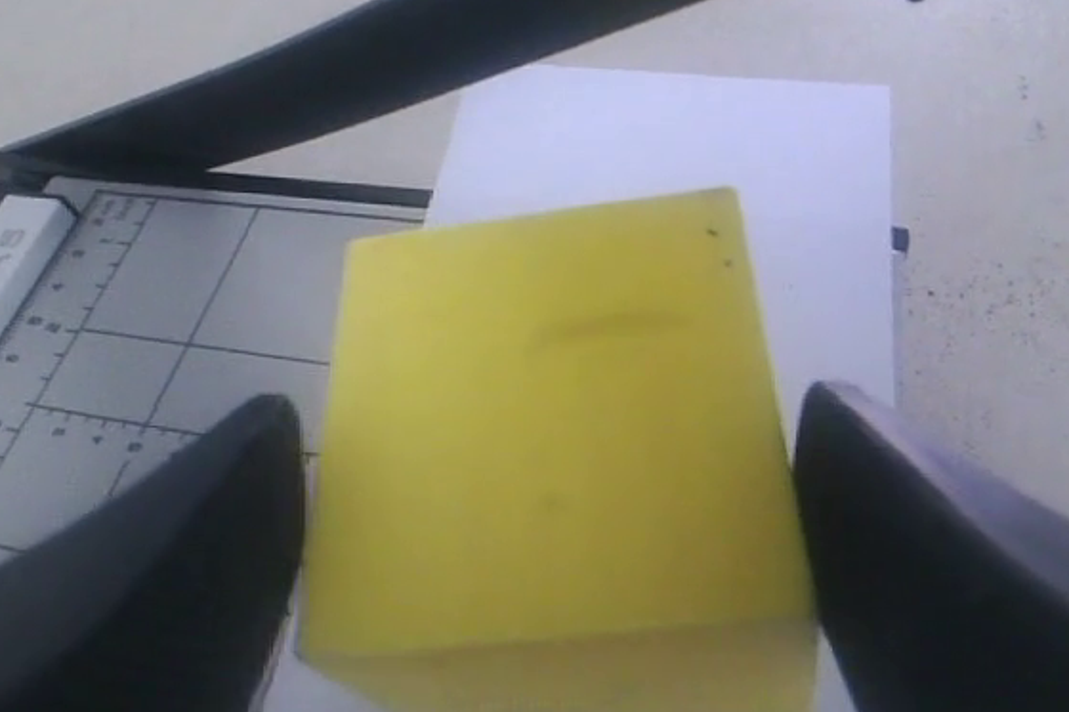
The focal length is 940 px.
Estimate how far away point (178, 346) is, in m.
0.221
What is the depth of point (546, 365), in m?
0.126
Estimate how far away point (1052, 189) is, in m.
0.242
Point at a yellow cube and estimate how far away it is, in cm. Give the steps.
Pixel: (556, 550)
Edges: (317, 484), (785, 453)
Size in the image = √((785 - 317)² + (484 - 453)²) = 469 px
Actual size ≈ 5.9 cm
Depth = focal length × actual size / size in the image = 940 × 5.9 / 469 = 11.8 cm
